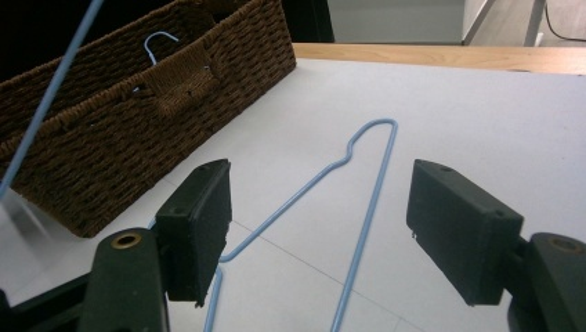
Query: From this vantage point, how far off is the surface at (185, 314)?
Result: roughly 22.1 centimeters
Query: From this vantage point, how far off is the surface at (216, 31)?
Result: roughly 35.4 centimeters
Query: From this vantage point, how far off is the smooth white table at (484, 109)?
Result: roughly 29.4 centimeters
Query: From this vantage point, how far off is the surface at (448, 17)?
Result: roughly 148.0 centimeters
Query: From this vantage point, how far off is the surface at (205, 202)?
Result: roughly 7.8 centimeters
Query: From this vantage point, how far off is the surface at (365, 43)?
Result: roughly 179.2 centimeters
